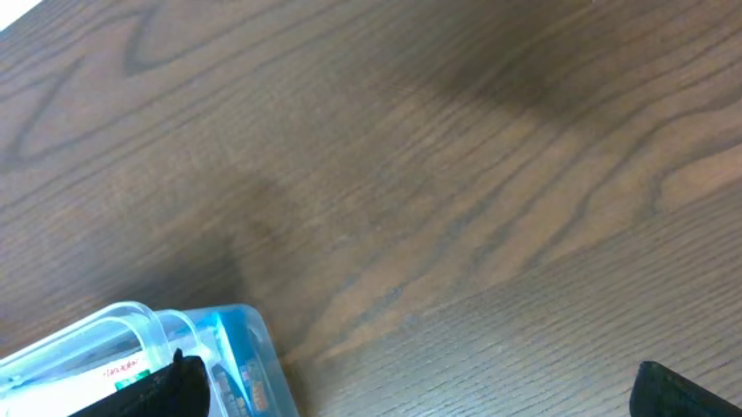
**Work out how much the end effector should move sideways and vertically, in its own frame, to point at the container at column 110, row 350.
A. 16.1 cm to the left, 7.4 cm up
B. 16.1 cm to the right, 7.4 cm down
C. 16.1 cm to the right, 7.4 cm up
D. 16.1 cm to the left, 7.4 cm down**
D. 16.1 cm to the left, 7.4 cm down

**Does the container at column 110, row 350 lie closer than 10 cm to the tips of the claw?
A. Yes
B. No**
B. No

